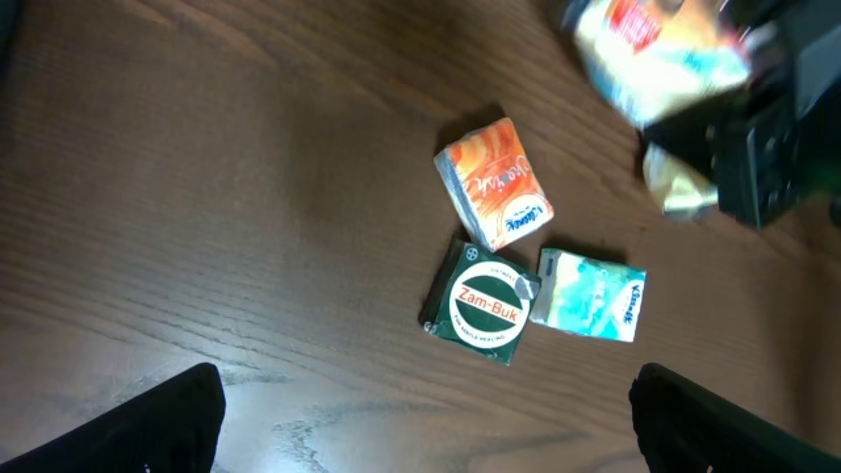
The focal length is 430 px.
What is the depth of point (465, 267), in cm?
27.0
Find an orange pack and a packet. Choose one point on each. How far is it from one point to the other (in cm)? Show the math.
Orange pack: pixel (503, 208), depth ≈ 27.0 cm
Packet: pixel (588, 304), depth ≈ 28.8 cm
Gap in the image plane ≈ 8.8 cm
Depth gap = 28.8 - 27.0 = 1.8 cm
Distance = sqrt(gap in the image plane^2 + depth gap^2) = sqrt(8.8^2 + 1.8^2) = 9.0 cm
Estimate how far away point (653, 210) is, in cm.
33.7
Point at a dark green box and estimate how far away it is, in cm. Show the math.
Position in the image: (482, 294)
Edge pixels: (435, 282), (527, 320)
Apparent size = sqrt((527 - 435)^2 + (320 - 282)^2) = 100 px
Physical size ≈ 6.6 cm
Depth = focal length * physical size / apparent size = 430 * 6.6 / 100 = 28.4 cm
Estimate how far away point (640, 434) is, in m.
0.09
